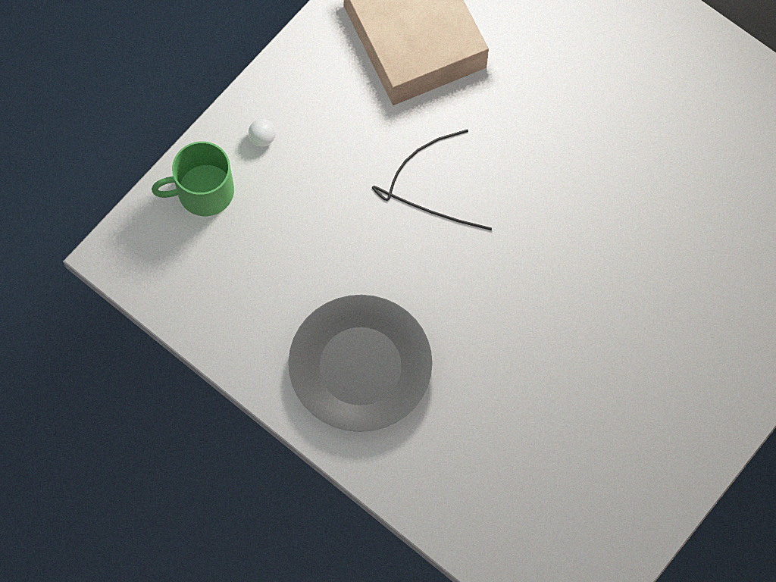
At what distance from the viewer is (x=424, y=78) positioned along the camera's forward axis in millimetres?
2935

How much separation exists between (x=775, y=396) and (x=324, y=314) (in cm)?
68.1

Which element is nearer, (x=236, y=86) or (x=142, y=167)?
(x=236, y=86)

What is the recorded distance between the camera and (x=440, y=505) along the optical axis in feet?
9.06

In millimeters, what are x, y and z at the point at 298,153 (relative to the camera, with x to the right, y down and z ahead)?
(-139, -213, 2949)

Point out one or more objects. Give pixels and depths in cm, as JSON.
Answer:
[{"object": "ball", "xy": [261, 132], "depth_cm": 291.6}]

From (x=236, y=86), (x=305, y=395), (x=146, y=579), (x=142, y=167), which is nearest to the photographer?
(x=305, y=395)

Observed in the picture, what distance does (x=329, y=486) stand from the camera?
3483 mm

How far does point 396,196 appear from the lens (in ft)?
9.58

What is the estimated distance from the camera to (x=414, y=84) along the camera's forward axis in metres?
2.94

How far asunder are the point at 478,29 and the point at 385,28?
0.14 metres

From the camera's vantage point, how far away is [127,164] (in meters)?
3.70

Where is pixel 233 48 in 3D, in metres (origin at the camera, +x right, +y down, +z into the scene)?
(-0.309, -0.484, 3.786)

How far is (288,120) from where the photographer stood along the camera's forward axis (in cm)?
296.7

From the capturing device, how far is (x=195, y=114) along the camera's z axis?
147.08 inches

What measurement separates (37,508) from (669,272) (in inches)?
50.69

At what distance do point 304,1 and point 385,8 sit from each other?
0.89 meters

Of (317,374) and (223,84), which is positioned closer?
(317,374)
